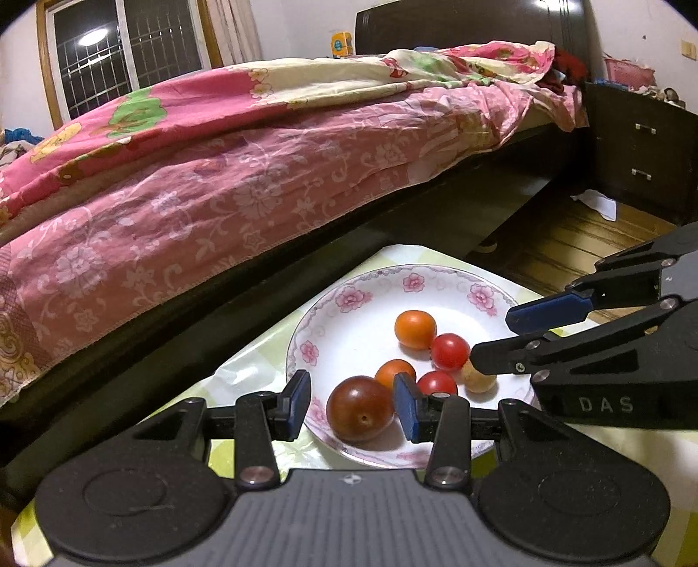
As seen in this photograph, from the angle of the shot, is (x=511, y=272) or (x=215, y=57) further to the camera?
(x=215, y=57)

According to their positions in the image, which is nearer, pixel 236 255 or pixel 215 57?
pixel 236 255

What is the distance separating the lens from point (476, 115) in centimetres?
41.2

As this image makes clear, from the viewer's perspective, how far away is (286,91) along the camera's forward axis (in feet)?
1.03

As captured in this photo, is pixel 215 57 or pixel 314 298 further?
pixel 215 57

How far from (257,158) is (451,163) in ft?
0.91

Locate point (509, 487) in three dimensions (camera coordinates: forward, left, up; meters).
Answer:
(0.050, -0.031, -0.036)

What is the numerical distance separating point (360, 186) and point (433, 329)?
0.570 feet

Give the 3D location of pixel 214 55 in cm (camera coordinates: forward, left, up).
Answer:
(197.4, 115.2, 209.0)

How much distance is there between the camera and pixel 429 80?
0.42 meters

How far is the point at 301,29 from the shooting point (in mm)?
1973

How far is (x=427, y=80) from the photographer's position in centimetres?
41.7

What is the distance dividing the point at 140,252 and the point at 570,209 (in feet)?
4.09

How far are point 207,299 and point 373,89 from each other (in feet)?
1.02

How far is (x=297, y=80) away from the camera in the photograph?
12.47 inches

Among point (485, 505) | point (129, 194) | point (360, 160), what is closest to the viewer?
point (485, 505)

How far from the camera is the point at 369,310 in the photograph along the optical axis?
0.28 metres

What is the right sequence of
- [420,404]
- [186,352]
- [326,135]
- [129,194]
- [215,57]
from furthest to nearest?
[215,57] > [326,135] > [186,352] > [129,194] > [420,404]

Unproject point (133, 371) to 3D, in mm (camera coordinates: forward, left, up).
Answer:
(217, 177, -56)

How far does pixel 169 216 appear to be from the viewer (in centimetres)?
21.8

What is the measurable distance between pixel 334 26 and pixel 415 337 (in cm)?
262.4

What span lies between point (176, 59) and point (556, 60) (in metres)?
2.89

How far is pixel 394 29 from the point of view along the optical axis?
1481 millimetres
